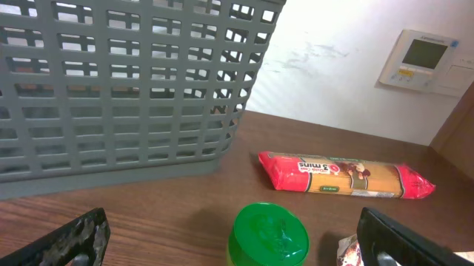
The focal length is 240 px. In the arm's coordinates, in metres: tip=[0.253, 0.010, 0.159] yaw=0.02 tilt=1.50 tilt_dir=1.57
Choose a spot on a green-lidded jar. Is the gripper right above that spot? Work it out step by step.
Green-lidded jar: at (269, 240)
Where the gripper would land: below the image
Error right in the image ~ 0.044 m
Error up in the image ~ 0.060 m
Image right, in the arm's axes = (cos(yaw), sin(yaw)) = (cos(0.02), sin(0.02)) = (1.000, 0.020)
Image up, in the arm's axes = (-sin(yaw), cos(yaw)) = (-0.020, 1.000)
Move = error right * image right + error up * image up = 0.044 * (1.000, 0.020) + 0.060 * (-0.020, 1.000) = (0.043, 0.061) m
New position = tip + move = (0.253, 0.010) + (0.043, 0.061) = (0.296, 0.071) m
Distance to move = sqrt(0.043**2 + 0.061**2) = 0.075 m
Lined up (within 0.02 m)? 0.075 >= 0.02, so no
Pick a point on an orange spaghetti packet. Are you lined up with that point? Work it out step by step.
Orange spaghetti packet: at (316, 174)
Where the gripper would land: below the image
Error right in the image ~ 0.156 m
Error up in the image ~ 0.232 m
Image right, in the arm's axes = (cos(yaw), sin(yaw)) = (cos(0.02), sin(0.02)) = (1.000, 0.020)
Image up, in the arm's axes = (-sin(yaw), cos(yaw)) = (-0.020, 1.000)
Move = error right * image right + error up * image up = 0.156 * (1.000, 0.020) + 0.232 * (-0.020, 1.000) = (0.151, 0.235) m
New position = tip + move = (0.253, 0.010) + (0.151, 0.235) = (0.404, 0.245) m
Distance to move = sqrt(0.151**2 + 0.235**2) = 0.279 m
Lined up (within 0.02 m)? 0.279 >= 0.02, so no
